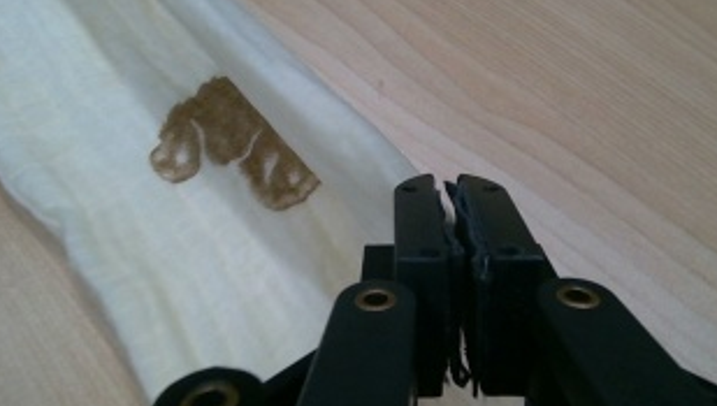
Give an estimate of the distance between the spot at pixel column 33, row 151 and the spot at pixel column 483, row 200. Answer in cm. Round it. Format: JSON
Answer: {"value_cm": 16}
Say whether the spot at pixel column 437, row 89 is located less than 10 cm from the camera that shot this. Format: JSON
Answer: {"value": false}
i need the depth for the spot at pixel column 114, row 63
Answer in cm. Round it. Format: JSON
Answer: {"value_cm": 20}
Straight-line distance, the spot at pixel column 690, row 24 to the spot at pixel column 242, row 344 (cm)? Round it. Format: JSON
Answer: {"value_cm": 21}
